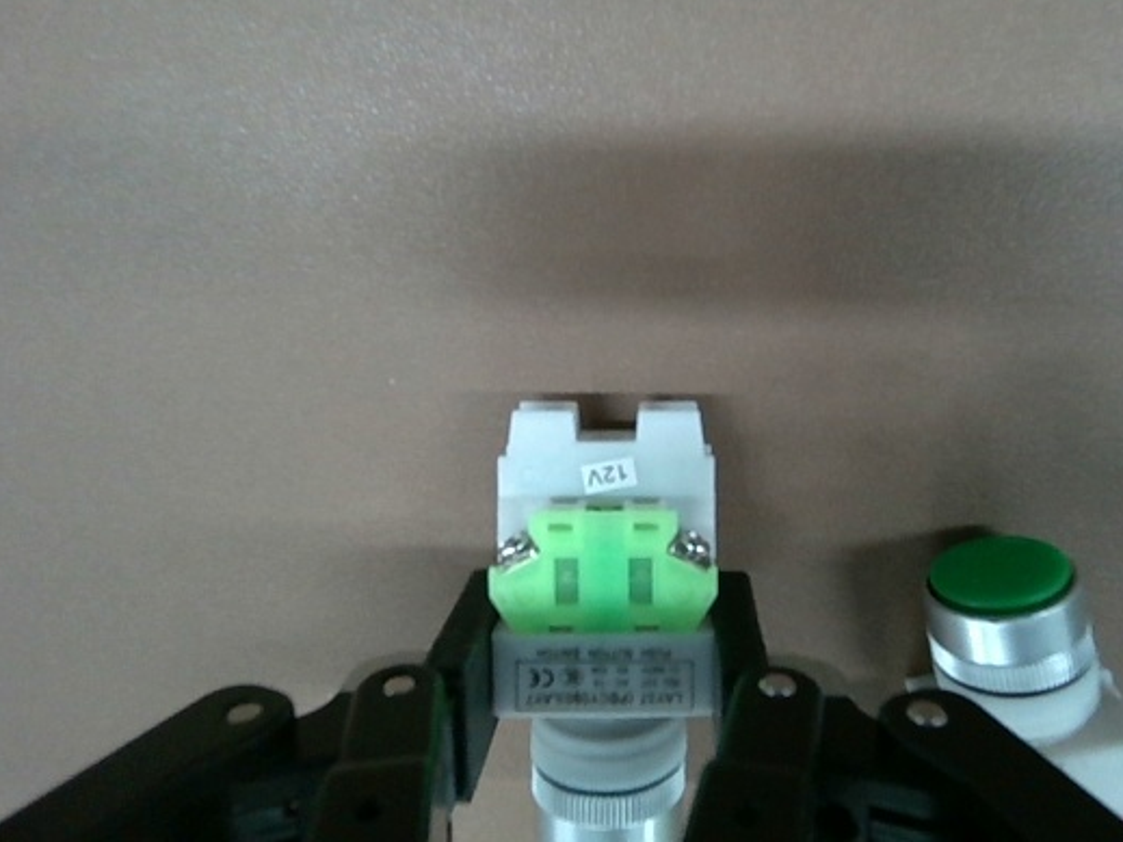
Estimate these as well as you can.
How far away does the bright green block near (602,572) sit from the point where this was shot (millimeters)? The depth is 141 millimeters.
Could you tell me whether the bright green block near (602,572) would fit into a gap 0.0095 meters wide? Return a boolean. False
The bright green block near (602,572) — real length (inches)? Around 1.3 inches, longest side.
